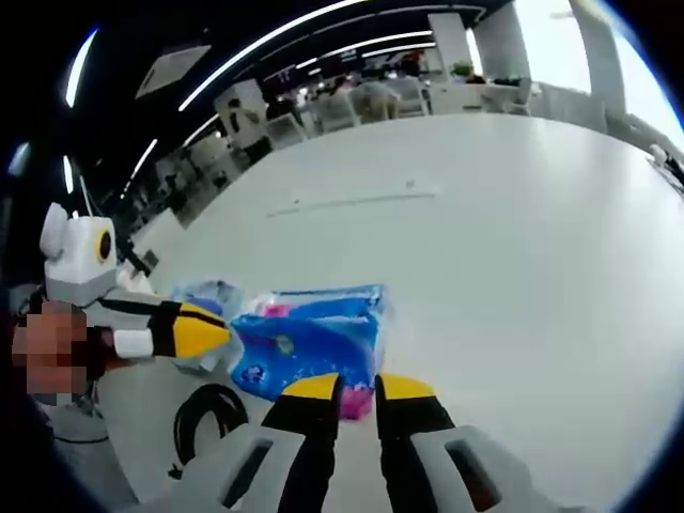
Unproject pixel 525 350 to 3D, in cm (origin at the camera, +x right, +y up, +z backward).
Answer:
(12.2, -5.9, -11.7)

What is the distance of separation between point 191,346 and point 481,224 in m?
0.289

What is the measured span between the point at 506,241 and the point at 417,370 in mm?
153

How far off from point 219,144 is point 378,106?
295.1 centimetres

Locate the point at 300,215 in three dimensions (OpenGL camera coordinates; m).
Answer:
(-0.081, 0.081, -0.347)

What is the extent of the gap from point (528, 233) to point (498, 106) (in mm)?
3372

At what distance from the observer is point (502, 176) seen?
262mm

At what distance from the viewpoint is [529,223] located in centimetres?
19.0

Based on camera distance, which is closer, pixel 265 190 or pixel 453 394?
pixel 453 394

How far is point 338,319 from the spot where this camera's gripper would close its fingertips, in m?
0.046

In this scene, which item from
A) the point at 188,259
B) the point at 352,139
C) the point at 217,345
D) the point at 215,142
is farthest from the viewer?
the point at 215,142

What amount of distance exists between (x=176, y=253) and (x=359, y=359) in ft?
1.933

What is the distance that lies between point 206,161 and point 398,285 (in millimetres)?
4484

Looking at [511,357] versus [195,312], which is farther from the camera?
[195,312]

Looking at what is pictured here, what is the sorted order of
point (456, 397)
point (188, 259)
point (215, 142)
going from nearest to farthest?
1. point (456, 397)
2. point (188, 259)
3. point (215, 142)

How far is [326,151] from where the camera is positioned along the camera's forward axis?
1.980 ft

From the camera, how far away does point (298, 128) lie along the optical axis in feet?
7.254

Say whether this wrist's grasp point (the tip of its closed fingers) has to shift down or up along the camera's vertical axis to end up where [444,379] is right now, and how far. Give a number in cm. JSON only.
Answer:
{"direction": "down", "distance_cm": 2.0}

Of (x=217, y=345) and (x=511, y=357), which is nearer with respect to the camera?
(x=511, y=357)

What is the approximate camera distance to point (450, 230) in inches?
8.73

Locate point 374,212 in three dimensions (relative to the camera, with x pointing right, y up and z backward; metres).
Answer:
(0.029, 0.070, -0.288)

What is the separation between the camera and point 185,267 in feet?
1.268

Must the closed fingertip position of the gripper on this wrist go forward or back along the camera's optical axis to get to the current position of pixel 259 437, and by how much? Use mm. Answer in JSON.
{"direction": "back", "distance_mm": 79}

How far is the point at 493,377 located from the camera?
115mm

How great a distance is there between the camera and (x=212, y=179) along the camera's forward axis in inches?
131.89

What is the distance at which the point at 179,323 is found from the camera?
0.408 feet

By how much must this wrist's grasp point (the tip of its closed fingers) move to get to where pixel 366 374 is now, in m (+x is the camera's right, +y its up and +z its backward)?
(-0.002, -0.015, -0.008)
